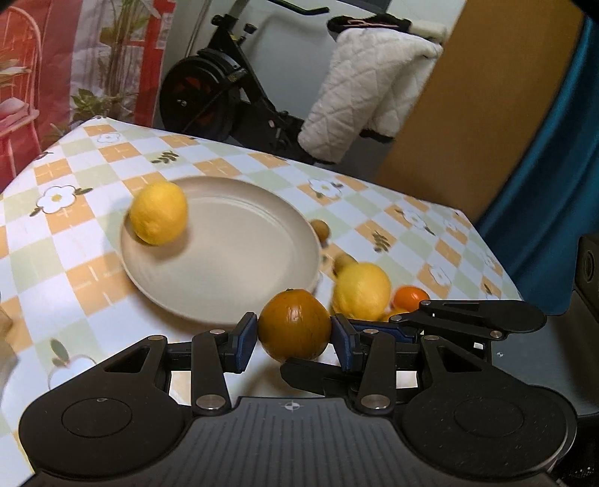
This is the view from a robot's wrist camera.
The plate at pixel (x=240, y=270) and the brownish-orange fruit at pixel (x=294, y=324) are 12.8 centimetres apart.
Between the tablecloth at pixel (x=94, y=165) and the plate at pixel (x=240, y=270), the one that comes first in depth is the plate.
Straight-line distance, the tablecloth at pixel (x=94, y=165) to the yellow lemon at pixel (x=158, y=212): 20.0 centimetres.
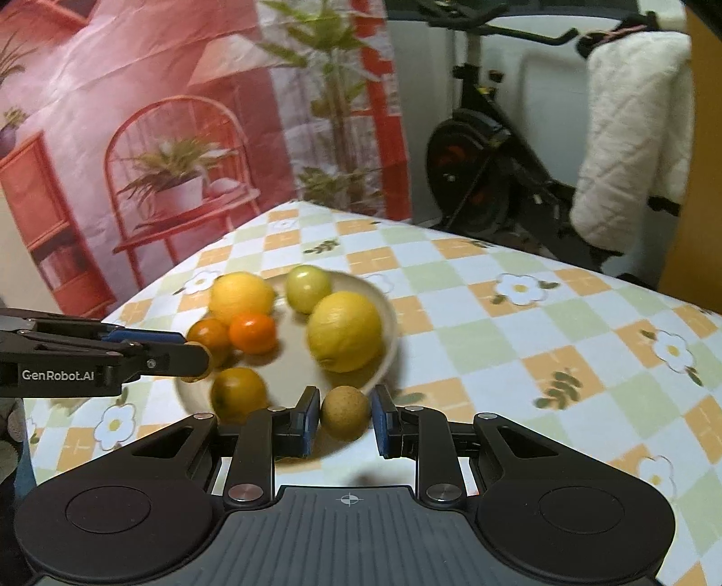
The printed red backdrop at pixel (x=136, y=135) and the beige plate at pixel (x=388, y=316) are 83.8 centimetres apart.
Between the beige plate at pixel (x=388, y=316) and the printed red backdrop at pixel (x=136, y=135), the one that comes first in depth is the beige plate.
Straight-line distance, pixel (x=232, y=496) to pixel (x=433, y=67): 160.0 centimetres.
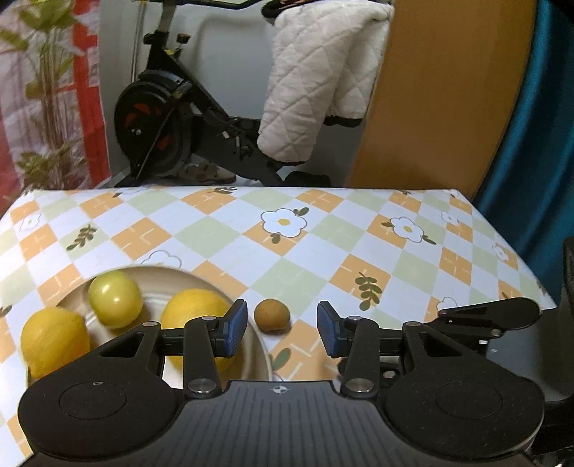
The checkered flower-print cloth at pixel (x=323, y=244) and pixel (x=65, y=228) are 32.8 centimetres apart.
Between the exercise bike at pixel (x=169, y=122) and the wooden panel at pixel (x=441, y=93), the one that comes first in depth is the wooden panel.
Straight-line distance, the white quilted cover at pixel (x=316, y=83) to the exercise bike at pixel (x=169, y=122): 65.9 centimetres.
